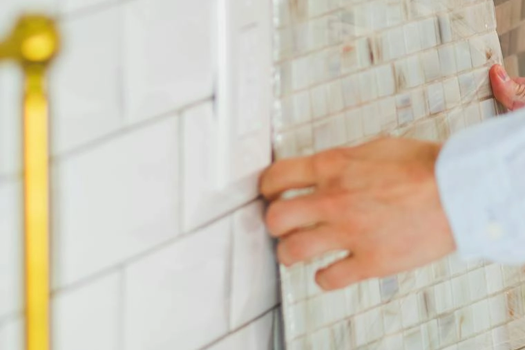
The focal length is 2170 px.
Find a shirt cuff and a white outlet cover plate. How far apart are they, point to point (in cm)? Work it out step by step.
Shirt cuff: pixel (476, 193), depth: about 127.6 cm
White outlet cover plate: pixel (243, 79), depth: about 132.5 cm
Offset in the image plane: about 15.7 cm
Depth offset = 132.5 - 127.6 = 4.9 cm
Total distance = sqrt(offset in the image plane^2 + depth offset^2) = sqrt(15.7^2 + 4.9^2) = 16.4 cm
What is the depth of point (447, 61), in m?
1.483
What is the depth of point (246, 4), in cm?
131.5
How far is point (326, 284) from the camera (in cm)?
137.1
